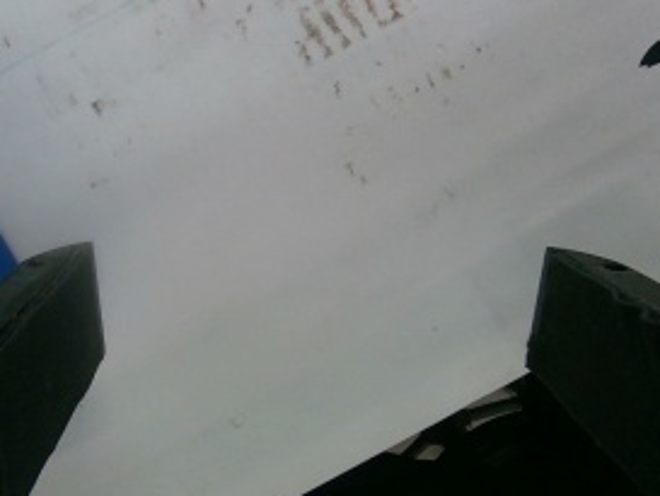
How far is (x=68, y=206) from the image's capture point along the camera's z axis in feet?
0.898

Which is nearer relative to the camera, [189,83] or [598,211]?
[189,83]

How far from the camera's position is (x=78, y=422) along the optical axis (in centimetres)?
29.0

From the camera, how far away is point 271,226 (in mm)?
297

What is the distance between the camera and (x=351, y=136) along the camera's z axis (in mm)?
300

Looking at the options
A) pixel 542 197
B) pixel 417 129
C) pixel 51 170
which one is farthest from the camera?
pixel 542 197

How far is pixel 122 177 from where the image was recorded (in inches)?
10.92

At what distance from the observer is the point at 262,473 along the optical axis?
1.037 feet

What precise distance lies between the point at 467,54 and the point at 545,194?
0.308 ft

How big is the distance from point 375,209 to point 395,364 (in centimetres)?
9.4

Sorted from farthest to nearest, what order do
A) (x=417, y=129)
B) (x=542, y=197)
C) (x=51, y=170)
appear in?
(x=542, y=197) → (x=417, y=129) → (x=51, y=170)

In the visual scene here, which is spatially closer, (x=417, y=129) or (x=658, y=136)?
(x=417, y=129)

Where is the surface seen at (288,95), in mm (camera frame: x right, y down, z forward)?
(-24, -85, 289)

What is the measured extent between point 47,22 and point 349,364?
10.04 inches

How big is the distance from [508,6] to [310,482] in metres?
0.302

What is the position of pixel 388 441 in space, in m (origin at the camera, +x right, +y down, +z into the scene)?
(0.034, 0.118, 0.329)

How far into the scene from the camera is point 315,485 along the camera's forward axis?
0.324 metres

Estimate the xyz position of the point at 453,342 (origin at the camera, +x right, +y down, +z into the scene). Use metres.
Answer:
(0.072, 0.056, 0.328)

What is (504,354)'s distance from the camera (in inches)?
13.21

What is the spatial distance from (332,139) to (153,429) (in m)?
0.198

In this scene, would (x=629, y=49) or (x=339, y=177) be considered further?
(x=629, y=49)

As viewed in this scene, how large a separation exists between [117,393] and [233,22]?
0.219 meters

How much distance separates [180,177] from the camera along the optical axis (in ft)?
0.930
